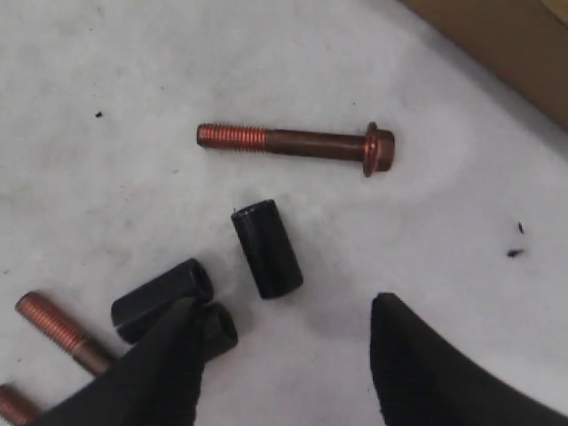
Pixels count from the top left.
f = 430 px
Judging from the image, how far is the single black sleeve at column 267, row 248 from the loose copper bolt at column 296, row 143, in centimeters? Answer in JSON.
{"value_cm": 4.0}
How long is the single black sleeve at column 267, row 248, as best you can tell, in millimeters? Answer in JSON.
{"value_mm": 35}
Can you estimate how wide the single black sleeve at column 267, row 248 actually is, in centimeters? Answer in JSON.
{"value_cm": 1.7}
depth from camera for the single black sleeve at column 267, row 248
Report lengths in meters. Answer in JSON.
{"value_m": 0.157}
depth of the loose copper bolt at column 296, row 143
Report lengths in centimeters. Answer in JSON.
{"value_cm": 15.9}
